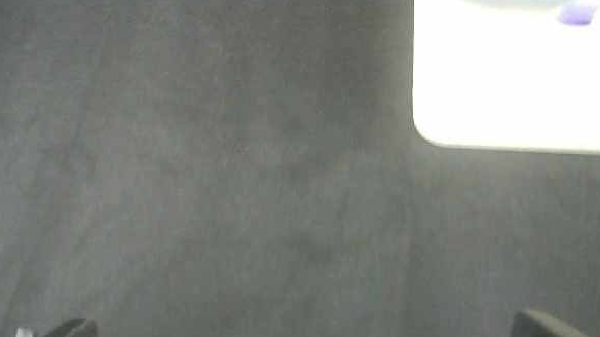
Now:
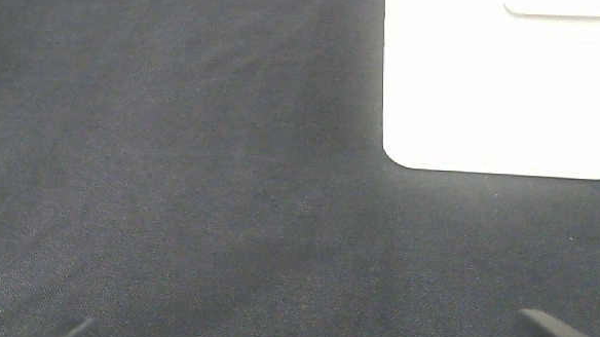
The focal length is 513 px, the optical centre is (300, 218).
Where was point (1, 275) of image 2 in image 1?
[56, 274]
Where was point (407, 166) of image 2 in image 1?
[437, 143]
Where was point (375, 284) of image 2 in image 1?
[402, 278]
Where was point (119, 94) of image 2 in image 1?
[133, 54]
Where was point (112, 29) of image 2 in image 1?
out of view
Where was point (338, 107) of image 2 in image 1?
[365, 63]
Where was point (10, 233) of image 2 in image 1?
[56, 229]
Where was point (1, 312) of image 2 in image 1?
[64, 312]
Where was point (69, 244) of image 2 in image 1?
[111, 239]
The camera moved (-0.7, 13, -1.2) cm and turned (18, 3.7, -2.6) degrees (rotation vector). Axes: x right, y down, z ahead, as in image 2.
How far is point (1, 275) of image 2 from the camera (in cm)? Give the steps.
Match in image 1: (56, 274)
Lens distortion: small
Without the rotation = (56, 274) rotated by (-18, -3.7, 2.6) degrees = (-17, 440)
Shift in y = 440 - 275 = 165 px
Pixels from centre = 440 - 218 = 222 px
Depth = (focal length * move down - pixels from centre * move ahead) / shift = (513 * 13 - 222 * (-1.2)) / 165 = (6669 - (-266.4)) / 165 = 6935.4 / 165 = 42.0 cm
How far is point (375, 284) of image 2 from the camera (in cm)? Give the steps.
Match in image 1: (402, 278)
Lens distortion: small
Without the rotation = (402, 278) rotated by (-18, -3.7, 2.6) degrees = (369, 456)
Shift in y = 456 - 284 = 172 px
Pixels from centre = 456 - 218 = 238 px
Depth = (focal length * move down - pixels from centre * move ahead) / shift = (513 * 13 - 238 * (-1.2)) / 172 = (6669 - (-285.6)) / 172 = 6954.6 / 172 = 40.4 cm
